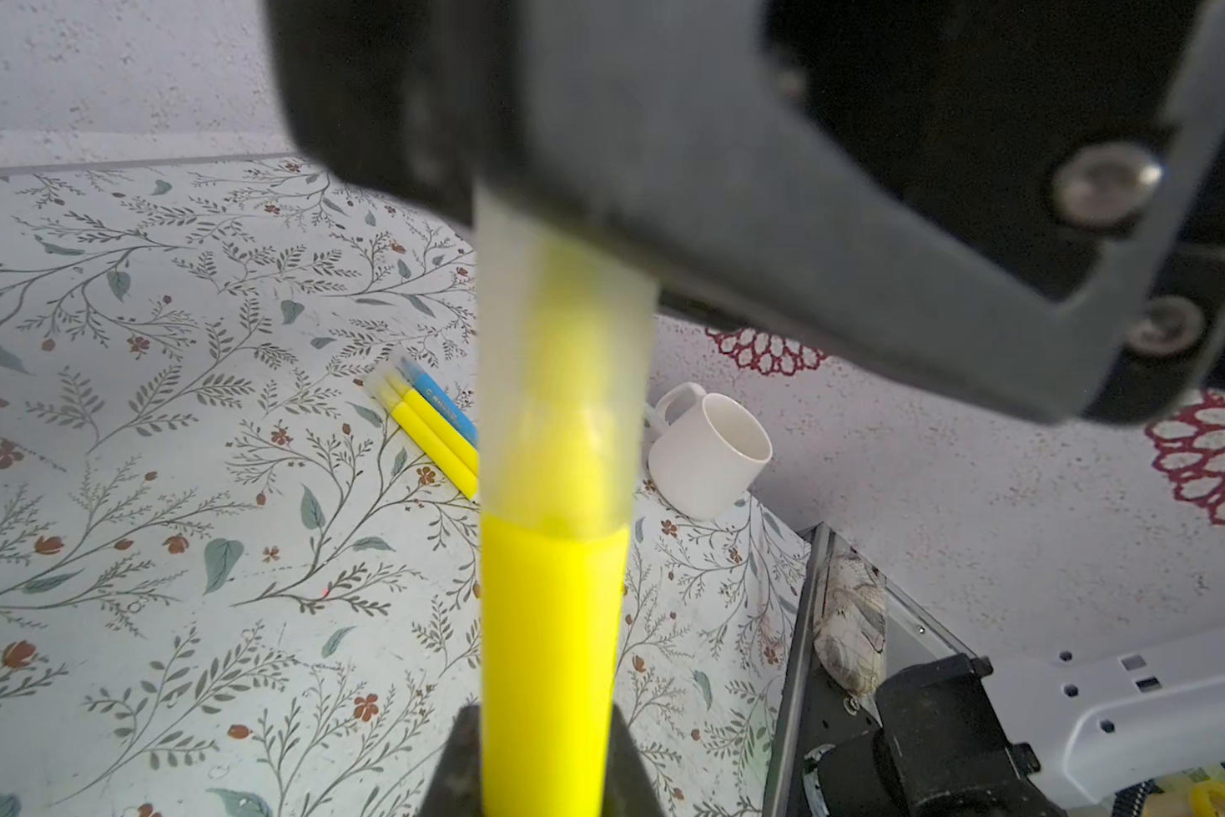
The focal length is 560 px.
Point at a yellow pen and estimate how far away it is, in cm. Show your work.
Position in the image: (546, 658)
Edge pixels: (481, 556), (627, 555)
Apparent size = √((627 - 481)² + (556 - 555)²) = 146 px
Real size ≈ 1.5 cm
Depth = focal length · real size / apparent size = 560 · 1.5 / 146 = 5.8 cm
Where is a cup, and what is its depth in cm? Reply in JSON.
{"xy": [710, 457], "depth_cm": 51.3}
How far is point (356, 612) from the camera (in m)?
0.332
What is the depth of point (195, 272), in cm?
44.3
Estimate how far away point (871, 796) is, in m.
0.078
